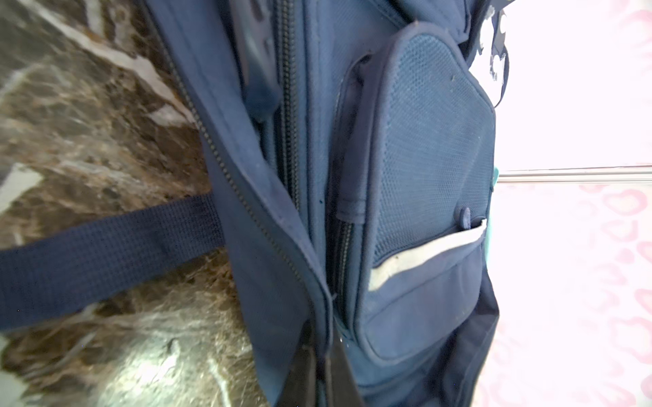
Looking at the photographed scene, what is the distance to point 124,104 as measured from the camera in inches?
3.38

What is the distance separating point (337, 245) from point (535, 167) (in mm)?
910

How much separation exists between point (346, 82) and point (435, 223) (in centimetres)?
9.5

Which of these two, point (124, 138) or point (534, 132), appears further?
point (534, 132)

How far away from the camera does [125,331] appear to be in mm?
89

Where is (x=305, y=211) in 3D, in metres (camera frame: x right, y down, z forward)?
(-0.005, 0.003, 0.084)

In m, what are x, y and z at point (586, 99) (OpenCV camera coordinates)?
(0.578, -0.208, 0.489)

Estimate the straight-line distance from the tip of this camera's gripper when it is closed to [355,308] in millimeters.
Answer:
19

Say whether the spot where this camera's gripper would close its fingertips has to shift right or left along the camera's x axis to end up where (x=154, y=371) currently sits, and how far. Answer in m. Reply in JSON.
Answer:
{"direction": "left", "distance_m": 0.068}

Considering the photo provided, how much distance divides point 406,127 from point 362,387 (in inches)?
5.37

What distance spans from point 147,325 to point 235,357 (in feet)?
0.17

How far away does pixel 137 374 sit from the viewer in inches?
3.63

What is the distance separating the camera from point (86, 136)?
0.259ft

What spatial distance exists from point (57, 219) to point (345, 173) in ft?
0.32

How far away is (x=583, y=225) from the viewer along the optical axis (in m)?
0.63

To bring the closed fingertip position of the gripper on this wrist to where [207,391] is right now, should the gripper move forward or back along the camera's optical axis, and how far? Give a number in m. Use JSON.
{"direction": "forward", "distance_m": 0.019}

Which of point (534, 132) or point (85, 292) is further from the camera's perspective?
point (534, 132)

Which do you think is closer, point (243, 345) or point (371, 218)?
point (371, 218)

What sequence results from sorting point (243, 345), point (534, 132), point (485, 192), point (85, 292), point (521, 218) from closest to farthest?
1. point (85, 292)
2. point (243, 345)
3. point (485, 192)
4. point (534, 132)
5. point (521, 218)

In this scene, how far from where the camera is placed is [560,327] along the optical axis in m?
0.58

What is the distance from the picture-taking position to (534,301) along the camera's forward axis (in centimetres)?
62.8

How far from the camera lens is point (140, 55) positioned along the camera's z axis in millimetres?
88

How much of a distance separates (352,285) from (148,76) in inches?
4.45

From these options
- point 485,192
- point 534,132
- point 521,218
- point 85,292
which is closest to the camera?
point 85,292

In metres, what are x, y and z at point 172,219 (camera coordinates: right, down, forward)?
(-0.061, 0.007, 0.095)

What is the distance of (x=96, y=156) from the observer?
0.08m

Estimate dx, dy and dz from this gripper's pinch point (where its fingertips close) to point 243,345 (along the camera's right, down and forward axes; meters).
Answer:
(-0.041, 0.023, 0.033)
